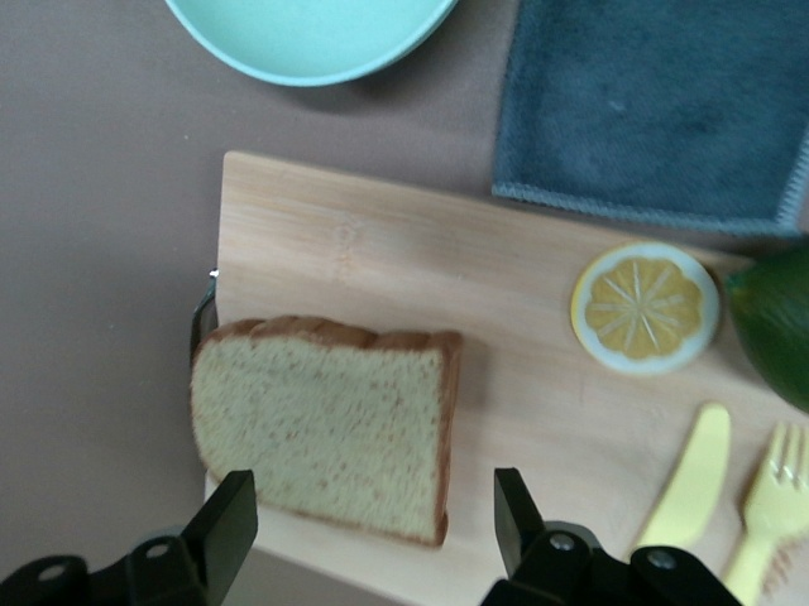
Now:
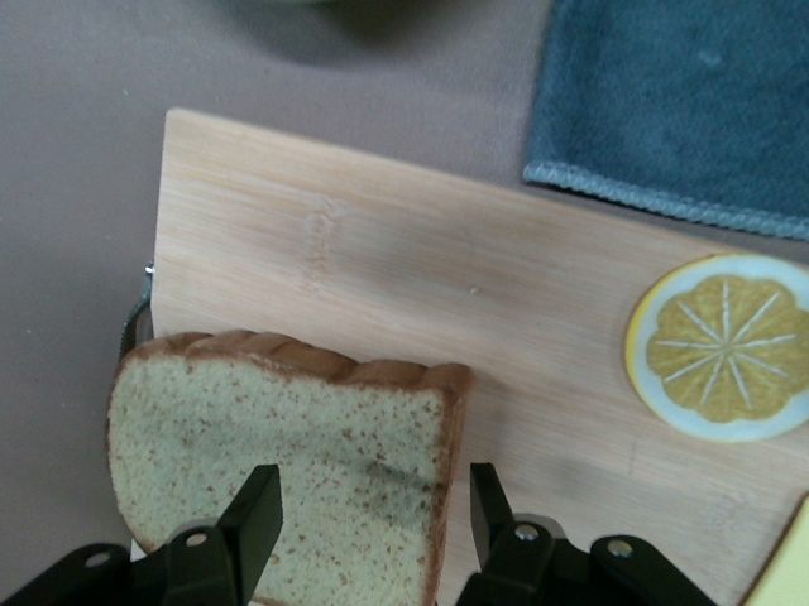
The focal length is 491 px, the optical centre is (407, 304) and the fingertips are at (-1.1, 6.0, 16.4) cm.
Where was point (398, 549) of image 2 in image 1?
[416, 468]
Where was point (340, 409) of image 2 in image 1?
[369, 368]
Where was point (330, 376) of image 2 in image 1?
[360, 344]
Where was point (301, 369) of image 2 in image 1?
[338, 340]
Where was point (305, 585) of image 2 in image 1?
[348, 501]
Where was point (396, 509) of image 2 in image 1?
[412, 438]
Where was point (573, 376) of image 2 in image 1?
[535, 334]
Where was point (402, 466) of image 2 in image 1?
[416, 406]
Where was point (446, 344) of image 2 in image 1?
[443, 316]
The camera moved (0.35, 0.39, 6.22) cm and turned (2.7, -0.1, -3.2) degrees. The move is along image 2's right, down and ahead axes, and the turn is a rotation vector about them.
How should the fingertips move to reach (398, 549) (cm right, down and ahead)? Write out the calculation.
Same point in image 1: (416, 468)
Lens distortion: small
With the camera's turn undone = (416, 468) rotated by (-2.7, 0.1, 3.2) degrees = (407, 494)
Parallax in y = 494 - 549 = -55 px
Pixels from centre = 494 - 304 = 190 px
Depth = (focal length · move down - pixels from centre · move ahead) / parallax = (491 · 0.39 - 190 · 6.22) / (-55) = (191.49 - 1181.8) / (-55) = -990.31 / (-55) = 18.0 cm
Right of the camera = (x - centre x) · depth / focal length = (398 - 407) · 18.0 / 491 = -0.3 cm
Down from the camera = (y - centre y) · depth / focal length = (549 - 304) · 18.0 / 491 = 9.0 cm
Offset = (right, down, depth) - fingertips = (-0.3, 9.0, 18.0) - (-1.1, 6.0, 16.4) = (0.8, 3.0, 1.6) cm
Between the fingers? no
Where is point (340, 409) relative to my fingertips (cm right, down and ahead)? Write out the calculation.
Same point in image 1: (369, 368)
Lens distortion: small
With the camera's turn undone = (369, 368) rotated by (-2.7, 0.1, 3.2) degrees = (365, 389)
Parallax in x = 365 - 340 = 25 px
Pixels from centre = 365 - 407 = -42 px
Depth = (focal length · move right - pixels from centre · move ahead) / parallax = (491 · 0.35 - (-42) · 6.22) / 25 = (171.85 - (-261.24)) / 25 = 433.09 / 25 = 17.3 cm
Right of the camera = (x - centre x) · depth / focal length = (340 - 407) · 17.3 / 491 = -2.4 cm
Down from the camera = (y - centre y) · depth / focal length = (409 - 304) · 17.3 / 491 = 3.7 cm
Offset = (right, down, depth) - fingertips = (-2.4, 3.7, 17.3) - (-1.1, 6.0, 16.4) = (-1.3, -2.3, 0.9) cm
Between the fingers? no
